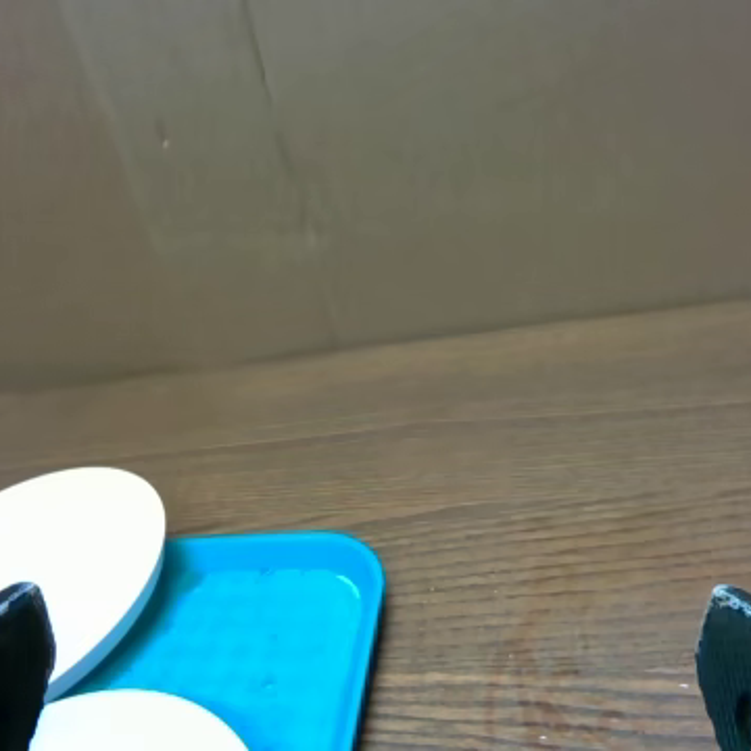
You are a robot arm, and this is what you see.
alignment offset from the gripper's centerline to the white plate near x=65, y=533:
7.8 inches left; 8.0 inches down
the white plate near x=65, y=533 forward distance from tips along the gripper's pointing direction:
10.9 inches
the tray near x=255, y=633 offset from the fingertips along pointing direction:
7.4 inches
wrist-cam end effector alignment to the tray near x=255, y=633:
2.4 inches left; 7.7 inches down
